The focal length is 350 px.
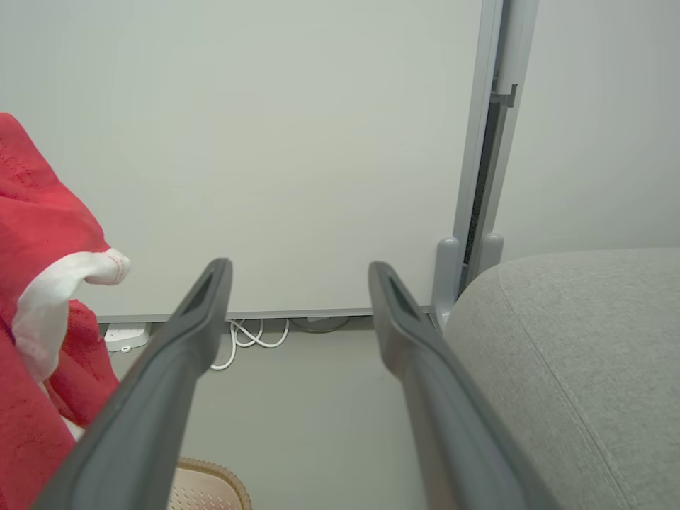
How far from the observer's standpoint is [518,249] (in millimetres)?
702

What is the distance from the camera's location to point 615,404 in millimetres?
239

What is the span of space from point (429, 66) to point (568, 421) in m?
0.48

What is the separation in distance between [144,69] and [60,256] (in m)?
0.50

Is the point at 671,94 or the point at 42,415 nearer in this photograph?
the point at 42,415

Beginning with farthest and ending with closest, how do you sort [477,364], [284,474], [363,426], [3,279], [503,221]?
[503,221], [363,426], [284,474], [477,364], [3,279]

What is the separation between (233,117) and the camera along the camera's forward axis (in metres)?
0.54

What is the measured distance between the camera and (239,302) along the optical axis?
72.0 centimetres

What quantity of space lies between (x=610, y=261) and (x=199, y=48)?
1.952 ft

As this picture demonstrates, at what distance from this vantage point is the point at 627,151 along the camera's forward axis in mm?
612

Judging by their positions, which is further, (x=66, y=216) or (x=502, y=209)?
(x=502, y=209)

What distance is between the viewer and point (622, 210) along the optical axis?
668 mm

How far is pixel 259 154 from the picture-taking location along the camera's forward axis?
57.5 cm

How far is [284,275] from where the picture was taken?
69.8 cm

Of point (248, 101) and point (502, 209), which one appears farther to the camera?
point (502, 209)

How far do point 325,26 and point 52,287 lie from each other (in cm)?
51.0

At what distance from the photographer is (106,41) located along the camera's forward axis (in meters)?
0.48

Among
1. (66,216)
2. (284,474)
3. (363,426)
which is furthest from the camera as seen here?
(363,426)

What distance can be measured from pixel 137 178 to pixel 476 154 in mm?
588

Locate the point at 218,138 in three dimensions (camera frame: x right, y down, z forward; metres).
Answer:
(-0.203, -0.195, 0.557)

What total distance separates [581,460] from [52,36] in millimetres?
788

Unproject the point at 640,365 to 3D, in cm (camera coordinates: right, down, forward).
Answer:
(21.0, 7.8, 25.5)

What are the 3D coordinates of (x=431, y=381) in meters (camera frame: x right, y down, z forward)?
(0.018, 0.025, 0.071)
